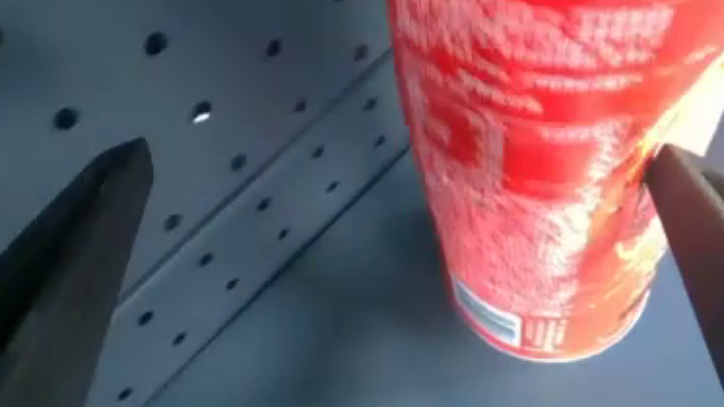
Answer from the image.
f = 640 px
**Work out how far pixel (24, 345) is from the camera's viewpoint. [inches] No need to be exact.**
3

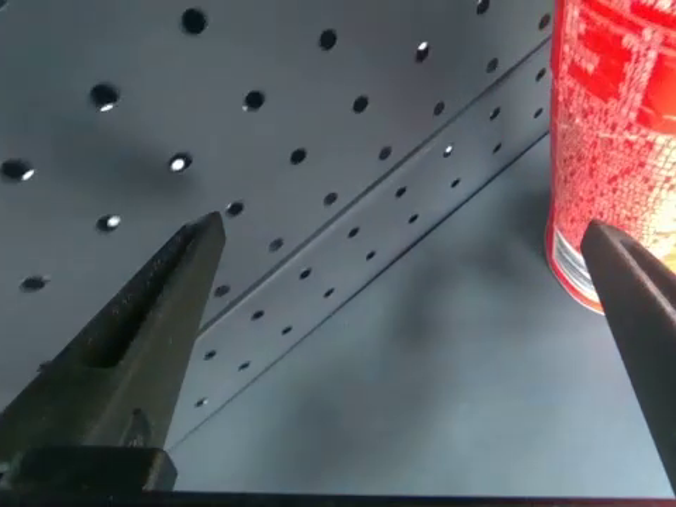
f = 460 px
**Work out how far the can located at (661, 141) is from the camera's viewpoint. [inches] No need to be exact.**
4

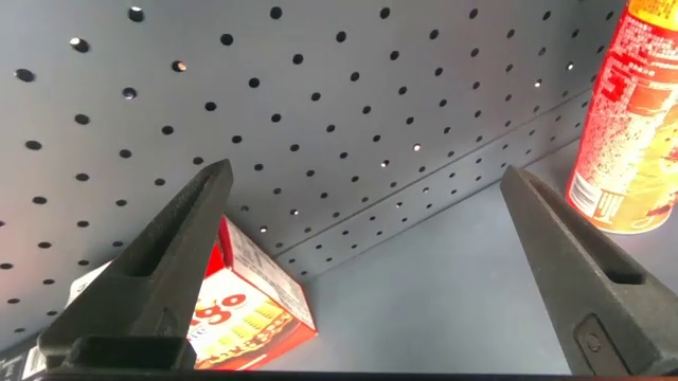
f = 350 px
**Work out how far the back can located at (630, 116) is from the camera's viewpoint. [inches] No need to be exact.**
7

